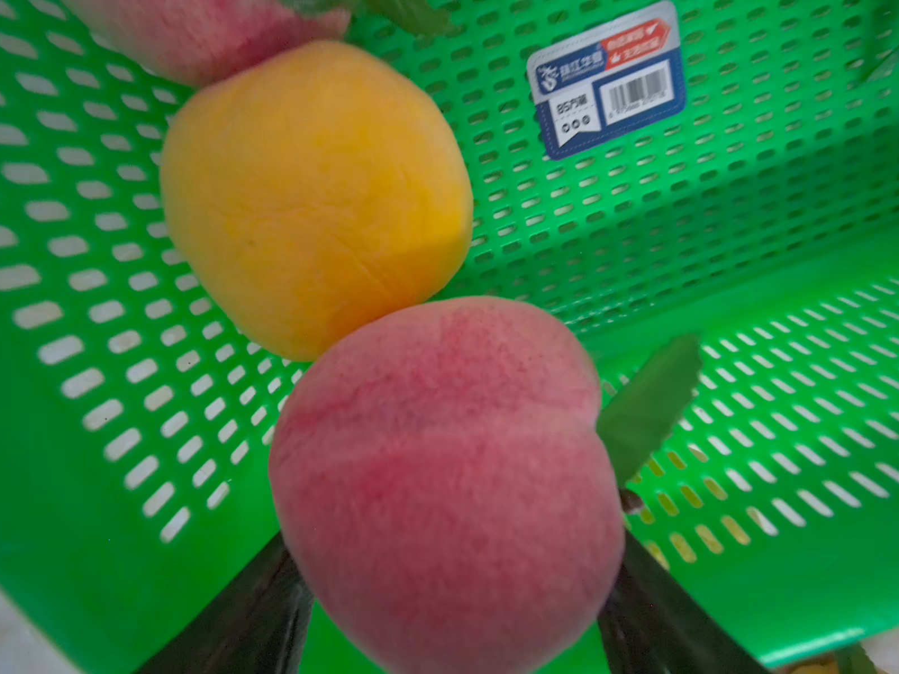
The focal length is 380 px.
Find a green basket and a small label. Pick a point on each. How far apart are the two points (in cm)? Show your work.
Green basket: at (777, 221), depth: about 15.5 cm
Small label: at (605, 80), depth: about 13.4 cm
Offset across the image: about 9.0 cm
Depth offset = 15.5 - 13.4 = 2.1 cm
Total distance = sqrt(offset across the image^2 + depth offset^2) = sqrt(9.0^2 + 2.1^2) = 9.2 cm
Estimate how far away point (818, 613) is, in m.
0.09
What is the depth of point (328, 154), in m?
0.08
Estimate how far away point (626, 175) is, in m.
0.14
